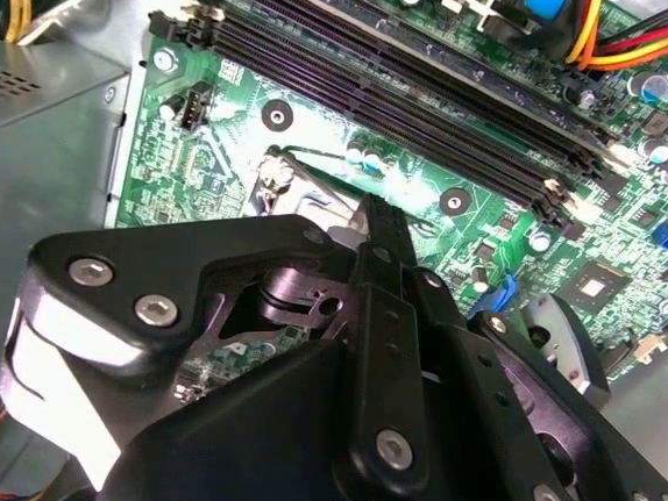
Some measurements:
(1) Depth to the surface at <108, 210>, please.
Solution: 0.214 m
(2) For this image, determine the depth of the surface at <615, 453>.
Solution: 0.088 m
(3) Depth reading at the surface at <417, 485>?
Solution: 0.060 m
(4) Can you tell how far the surface at <197, 408> is from the camera?
Solution: 0.064 m
(5) What depth does the camera see the surface at <267, 262> at?
Solution: 0.100 m
